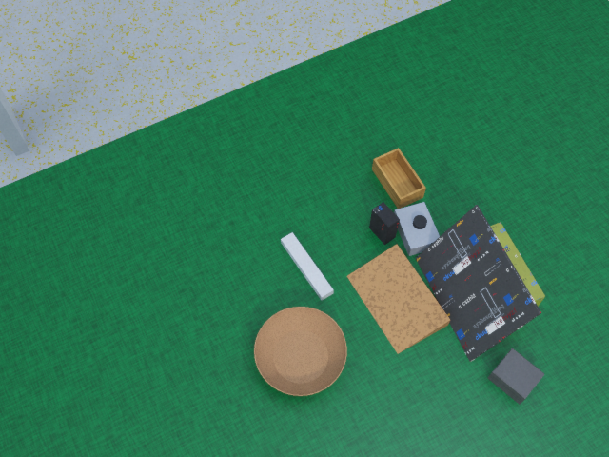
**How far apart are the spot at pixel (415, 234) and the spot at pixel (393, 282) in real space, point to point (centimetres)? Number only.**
7

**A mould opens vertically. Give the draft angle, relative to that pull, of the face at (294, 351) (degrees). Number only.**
90

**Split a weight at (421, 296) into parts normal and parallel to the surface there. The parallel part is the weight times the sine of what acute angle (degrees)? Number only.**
14

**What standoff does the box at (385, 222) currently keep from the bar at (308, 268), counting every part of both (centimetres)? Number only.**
10

